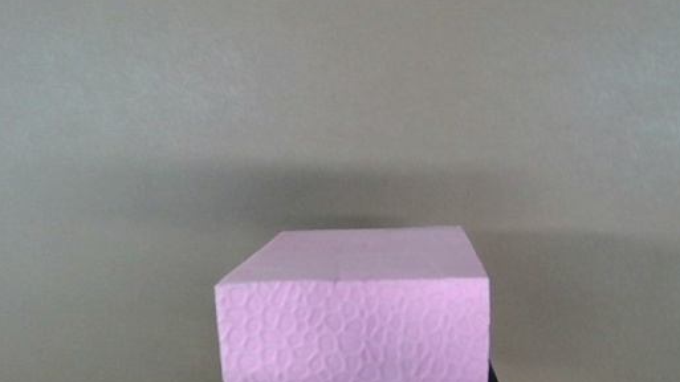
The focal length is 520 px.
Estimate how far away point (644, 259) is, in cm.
23.6
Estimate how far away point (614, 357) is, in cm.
24.2
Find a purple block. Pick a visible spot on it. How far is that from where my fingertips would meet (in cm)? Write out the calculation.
Where the fingertips would meet: at (371, 366), depth ≈ 16.4 cm
Purple block: at (355, 330), depth ≈ 11.3 cm
Forward = object depth − fingertip depth = 11.3 − 16.4 = -5.1 cm
Right of the fingertips ≈ 0.0 cm
Down from the fingertips ≈ -2.7 cm
Distance = √(forward² + right² + down²) = √((-5.1)² + 0.0² + (-2.7)²) = 5.8 cm
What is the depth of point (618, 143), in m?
0.235
